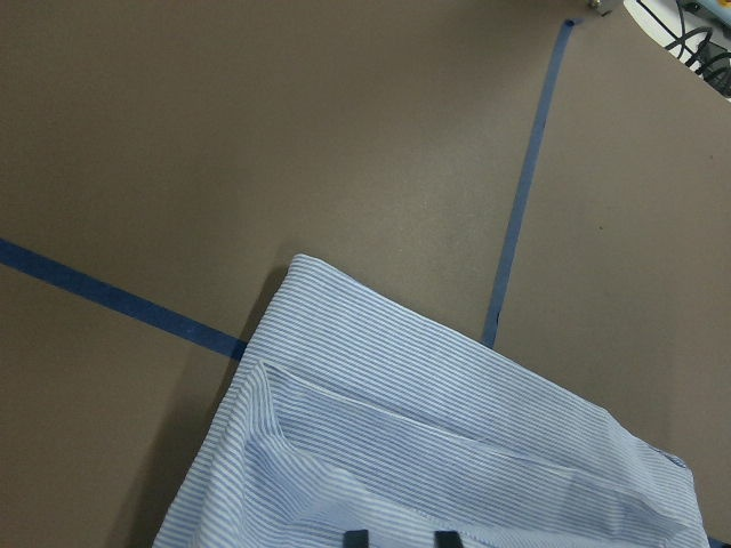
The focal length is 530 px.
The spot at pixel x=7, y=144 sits 24.1 centimeters from the camera.
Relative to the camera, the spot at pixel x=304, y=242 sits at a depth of 29.1 centimeters.
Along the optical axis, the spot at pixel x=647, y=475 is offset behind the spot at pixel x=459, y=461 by 5.5 centimeters.
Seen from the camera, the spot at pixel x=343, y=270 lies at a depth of 29.6 centimeters.
